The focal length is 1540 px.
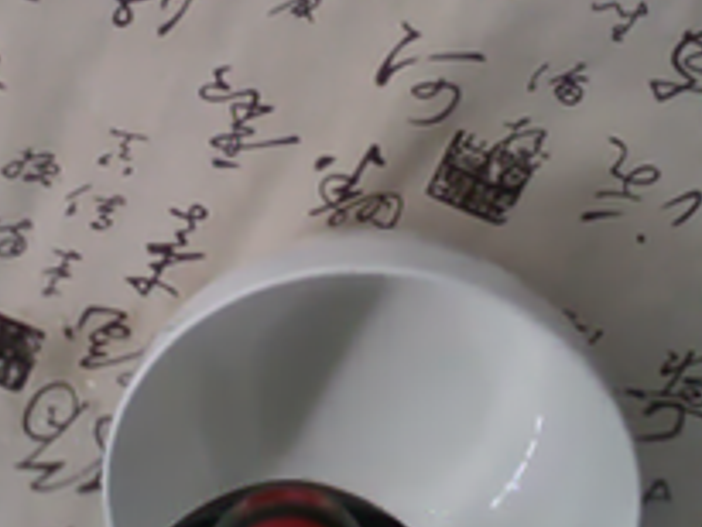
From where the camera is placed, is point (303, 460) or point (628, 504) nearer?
point (628, 504)

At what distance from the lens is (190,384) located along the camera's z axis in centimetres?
56.2

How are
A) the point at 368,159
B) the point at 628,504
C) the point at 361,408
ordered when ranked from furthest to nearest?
the point at 361,408 > the point at 368,159 > the point at 628,504

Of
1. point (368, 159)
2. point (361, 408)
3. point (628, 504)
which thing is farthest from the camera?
point (361, 408)

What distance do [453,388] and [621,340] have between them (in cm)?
6.6

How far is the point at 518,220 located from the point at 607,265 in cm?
3.8

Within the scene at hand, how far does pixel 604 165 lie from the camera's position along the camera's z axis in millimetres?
558

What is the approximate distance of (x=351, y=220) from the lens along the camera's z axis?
22.54 inches

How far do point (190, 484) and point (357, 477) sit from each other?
0.225 feet

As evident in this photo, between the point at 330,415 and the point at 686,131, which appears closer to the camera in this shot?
the point at 686,131

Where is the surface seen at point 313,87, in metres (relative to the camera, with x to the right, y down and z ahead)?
(-0.013, -0.063, 0.551)

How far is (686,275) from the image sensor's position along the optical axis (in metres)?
0.575

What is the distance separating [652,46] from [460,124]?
0.237ft

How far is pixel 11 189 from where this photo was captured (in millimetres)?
575

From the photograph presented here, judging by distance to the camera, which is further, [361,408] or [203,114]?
[361,408]

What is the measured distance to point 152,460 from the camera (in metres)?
0.555

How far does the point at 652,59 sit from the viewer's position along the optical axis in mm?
539

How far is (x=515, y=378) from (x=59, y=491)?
19.5 centimetres

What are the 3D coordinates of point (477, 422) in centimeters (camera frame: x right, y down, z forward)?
(4.8, 6.0, 59.1)

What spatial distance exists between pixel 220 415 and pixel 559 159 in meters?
0.161

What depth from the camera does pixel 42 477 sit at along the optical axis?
24.83 inches

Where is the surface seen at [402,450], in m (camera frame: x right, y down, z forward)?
(0.020, 0.072, 0.603)

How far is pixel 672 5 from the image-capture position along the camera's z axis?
530 millimetres
